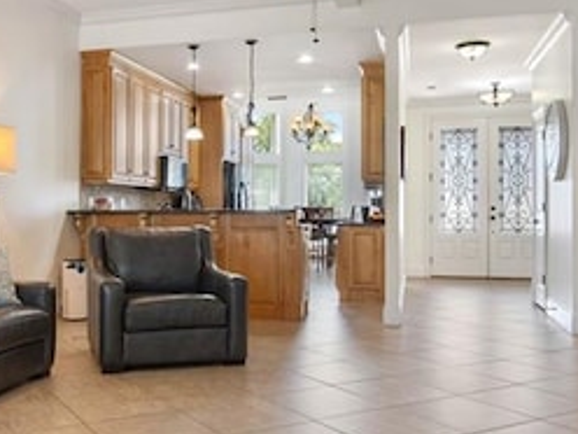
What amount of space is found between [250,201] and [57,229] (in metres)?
6.77

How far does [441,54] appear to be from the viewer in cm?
834

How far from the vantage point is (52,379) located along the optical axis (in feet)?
13.2

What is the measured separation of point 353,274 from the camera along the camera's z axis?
823 cm

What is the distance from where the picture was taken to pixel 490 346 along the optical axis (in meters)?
5.58

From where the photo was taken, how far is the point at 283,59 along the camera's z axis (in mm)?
8275

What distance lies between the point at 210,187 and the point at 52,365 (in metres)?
6.40

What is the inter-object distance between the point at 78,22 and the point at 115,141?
1.27 m

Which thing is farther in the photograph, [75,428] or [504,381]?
[504,381]

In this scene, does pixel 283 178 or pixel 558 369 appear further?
pixel 283 178

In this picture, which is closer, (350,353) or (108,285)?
(108,285)

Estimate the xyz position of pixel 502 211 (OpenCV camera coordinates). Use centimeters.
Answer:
(317, -9, 1112)

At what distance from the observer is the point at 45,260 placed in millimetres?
6169

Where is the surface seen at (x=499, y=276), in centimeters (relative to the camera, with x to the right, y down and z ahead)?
(315, 91, 1116)

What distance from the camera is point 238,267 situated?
6.77 m

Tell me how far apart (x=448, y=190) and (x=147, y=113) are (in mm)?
5369

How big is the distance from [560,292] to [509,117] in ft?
15.9

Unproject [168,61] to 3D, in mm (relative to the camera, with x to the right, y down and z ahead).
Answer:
(-1434, -1811, 7911)

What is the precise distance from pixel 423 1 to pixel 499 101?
163 inches

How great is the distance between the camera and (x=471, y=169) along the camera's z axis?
11.2 metres

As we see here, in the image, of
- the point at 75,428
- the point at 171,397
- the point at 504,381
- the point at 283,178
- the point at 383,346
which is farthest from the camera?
the point at 283,178

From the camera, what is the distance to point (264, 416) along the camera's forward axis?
345 centimetres

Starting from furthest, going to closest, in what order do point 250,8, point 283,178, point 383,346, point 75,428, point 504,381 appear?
point 283,178, point 250,8, point 383,346, point 504,381, point 75,428
